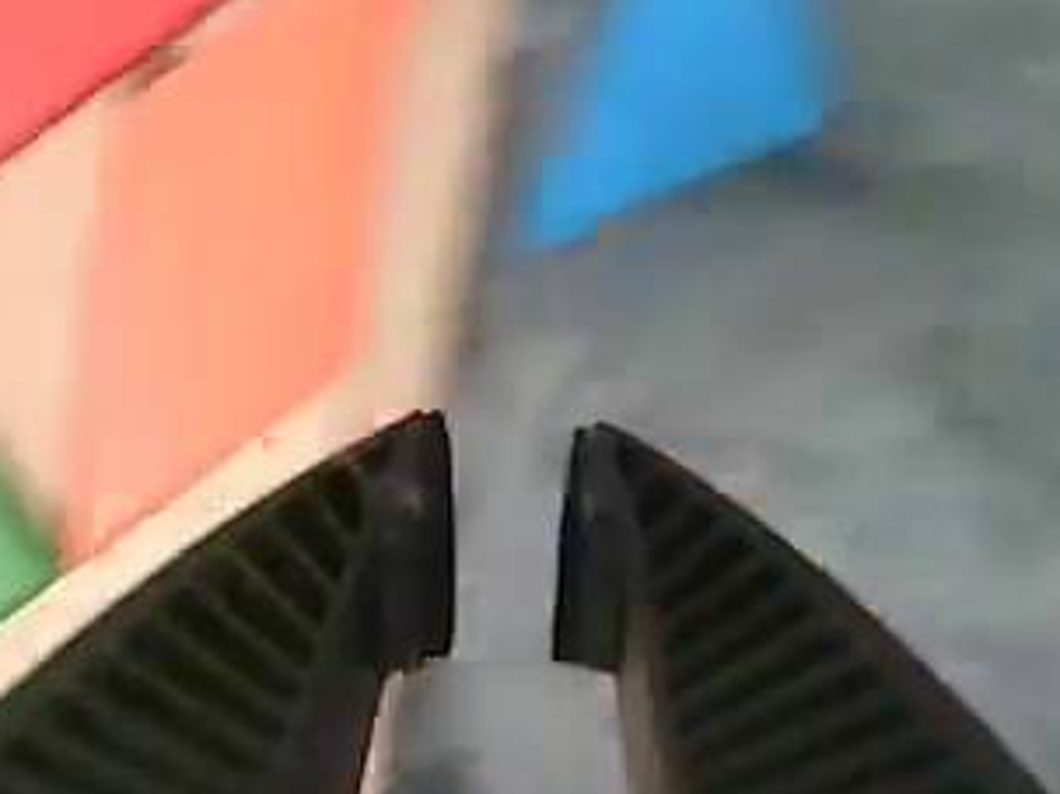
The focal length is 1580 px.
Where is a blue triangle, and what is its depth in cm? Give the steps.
Pixel: (701, 57)
Edges: (605, 12), (824, 114)
Size in the image = √((824 - 605)² + (114 - 12)²) = 242 px
Physical size ≈ 2.4 cm
Distance from the camera = focal length · physical size / size in the image = 1580 · 2.4 / 242 = 15.7 cm
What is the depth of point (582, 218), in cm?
16.2
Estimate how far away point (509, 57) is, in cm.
16.6
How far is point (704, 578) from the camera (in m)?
0.109
